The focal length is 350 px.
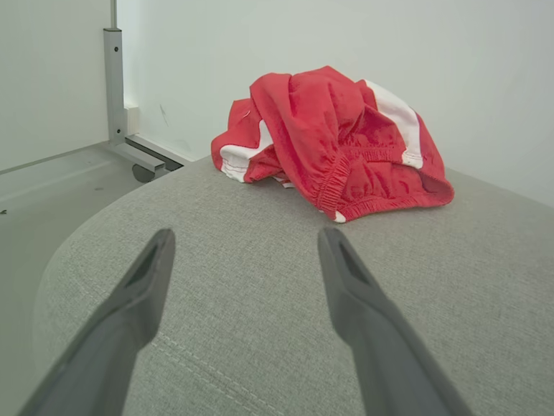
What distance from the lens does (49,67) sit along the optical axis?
0.75m

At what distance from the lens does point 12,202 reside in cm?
79.0

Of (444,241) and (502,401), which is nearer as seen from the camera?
(502,401)

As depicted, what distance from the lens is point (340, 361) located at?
230 mm

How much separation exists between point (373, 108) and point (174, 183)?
23.4cm

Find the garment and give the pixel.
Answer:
(341, 142)

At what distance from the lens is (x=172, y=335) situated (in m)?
0.23

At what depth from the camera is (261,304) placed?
10.09 inches

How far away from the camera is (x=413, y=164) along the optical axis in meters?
0.39

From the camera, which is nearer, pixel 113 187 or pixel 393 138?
pixel 393 138

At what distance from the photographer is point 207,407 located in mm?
210

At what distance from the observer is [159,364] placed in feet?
0.74

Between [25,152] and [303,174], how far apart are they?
2.559 ft

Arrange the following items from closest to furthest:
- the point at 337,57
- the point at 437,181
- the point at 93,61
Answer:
the point at 437,181 < the point at 337,57 < the point at 93,61

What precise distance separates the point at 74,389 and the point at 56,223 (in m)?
0.86

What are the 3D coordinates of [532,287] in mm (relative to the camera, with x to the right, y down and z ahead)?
(216, 67, 305)

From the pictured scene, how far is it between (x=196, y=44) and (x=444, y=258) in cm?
80.9

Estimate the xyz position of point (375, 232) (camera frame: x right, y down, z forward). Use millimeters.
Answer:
(92, 23, 335)
